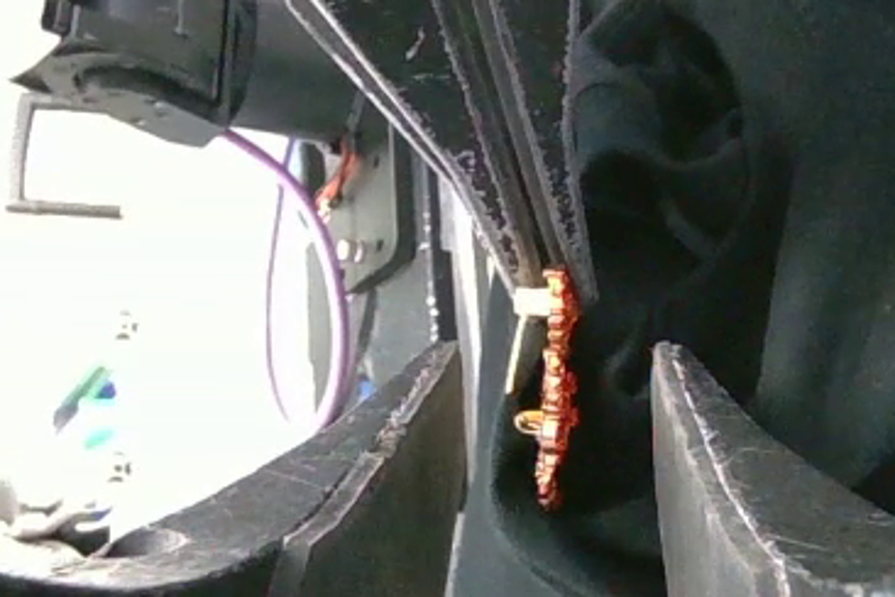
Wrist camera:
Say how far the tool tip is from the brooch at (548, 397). It's 0.8 centimetres.
